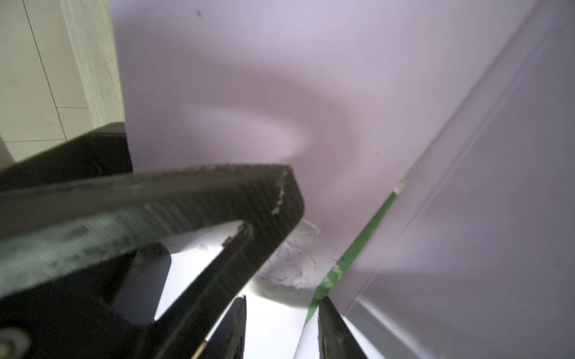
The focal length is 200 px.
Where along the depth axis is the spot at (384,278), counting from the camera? Roughly 7.6 cm from the viewpoint.
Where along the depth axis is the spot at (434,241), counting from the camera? Roughly 6.1 cm from the viewpoint.
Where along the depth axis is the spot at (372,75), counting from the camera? Roughly 4.9 cm from the viewpoint.
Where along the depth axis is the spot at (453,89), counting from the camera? Roughly 4.6 cm from the viewpoint.
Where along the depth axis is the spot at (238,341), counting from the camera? Roughly 7.4 cm from the viewpoint.
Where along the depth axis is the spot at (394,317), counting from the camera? Roughly 7.6 cm from the viewpoint.
